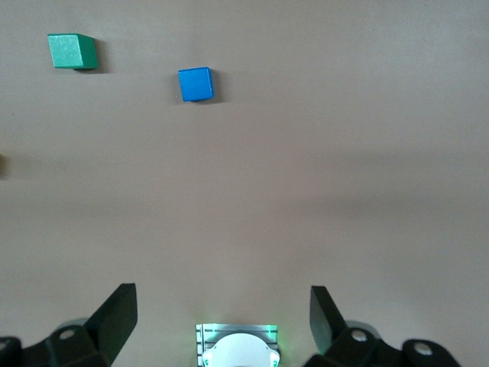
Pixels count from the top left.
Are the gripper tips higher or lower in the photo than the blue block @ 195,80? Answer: The gripper tips are lower in the photo.
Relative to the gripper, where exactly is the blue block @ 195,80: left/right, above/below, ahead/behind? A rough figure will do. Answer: 6 centimetres to the left, 18 centimetres up and 31 centimetres forward in the gripper frame.
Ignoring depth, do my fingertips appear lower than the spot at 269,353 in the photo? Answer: No.
